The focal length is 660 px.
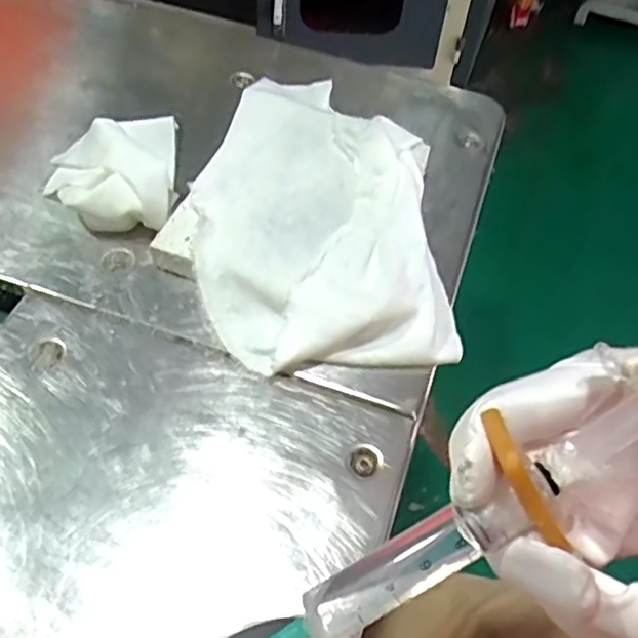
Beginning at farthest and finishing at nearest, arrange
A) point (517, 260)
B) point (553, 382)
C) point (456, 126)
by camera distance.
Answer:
1. point (517, 260)
2. point (456, 126)
3. point (553, 382)

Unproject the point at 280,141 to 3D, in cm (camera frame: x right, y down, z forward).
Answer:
(-2.6, -12.0, 44.7)

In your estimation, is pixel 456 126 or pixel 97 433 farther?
pixel 456 126

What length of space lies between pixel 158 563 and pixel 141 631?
0.094 feet

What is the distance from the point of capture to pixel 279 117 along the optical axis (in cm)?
46.2

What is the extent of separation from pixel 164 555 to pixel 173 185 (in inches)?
9.54

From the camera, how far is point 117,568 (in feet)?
0.981

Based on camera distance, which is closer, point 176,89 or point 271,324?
point 271,324

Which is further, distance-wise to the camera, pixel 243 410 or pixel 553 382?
pixel 243 410

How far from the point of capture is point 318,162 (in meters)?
0.436

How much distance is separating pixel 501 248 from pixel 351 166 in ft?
3.659

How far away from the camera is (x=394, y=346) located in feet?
1.204

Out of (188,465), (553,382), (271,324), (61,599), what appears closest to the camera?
(553,382)

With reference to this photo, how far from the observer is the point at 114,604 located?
0.952 ft

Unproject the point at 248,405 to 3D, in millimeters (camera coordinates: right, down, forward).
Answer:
(-37, 45, 347)

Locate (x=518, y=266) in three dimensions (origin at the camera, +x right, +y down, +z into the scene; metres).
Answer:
(0.454, -0.120, 1.508)

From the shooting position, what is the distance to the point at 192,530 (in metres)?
0.312

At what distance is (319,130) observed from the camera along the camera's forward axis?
45.3 centimetres

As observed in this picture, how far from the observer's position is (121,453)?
329 millimetres

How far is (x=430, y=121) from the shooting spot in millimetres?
502

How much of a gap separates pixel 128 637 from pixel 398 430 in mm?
160

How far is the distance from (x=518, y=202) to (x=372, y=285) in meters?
1.099
